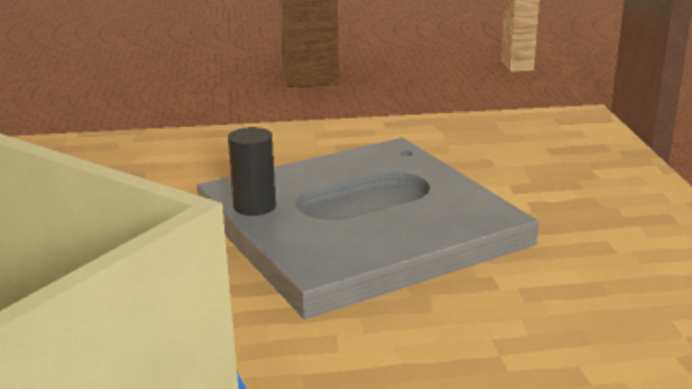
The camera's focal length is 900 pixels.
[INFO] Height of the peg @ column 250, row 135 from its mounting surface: 51mm
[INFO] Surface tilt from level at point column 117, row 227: 90 deg
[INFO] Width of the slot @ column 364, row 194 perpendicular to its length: 52mm
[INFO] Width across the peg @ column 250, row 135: 29mm
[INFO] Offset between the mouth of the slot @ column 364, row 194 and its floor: 11mm
